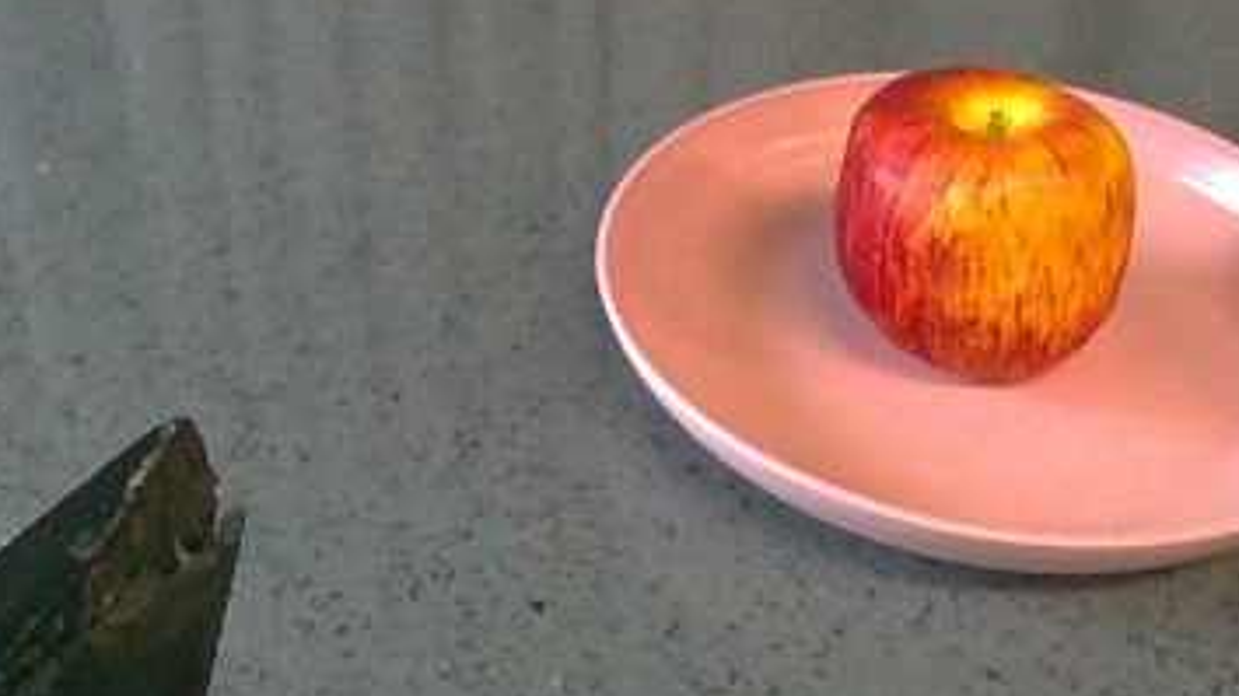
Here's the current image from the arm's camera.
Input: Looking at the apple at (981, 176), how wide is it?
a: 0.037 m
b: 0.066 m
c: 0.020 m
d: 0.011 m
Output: b
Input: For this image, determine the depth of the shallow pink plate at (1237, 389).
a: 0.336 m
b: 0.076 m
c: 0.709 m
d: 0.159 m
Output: a
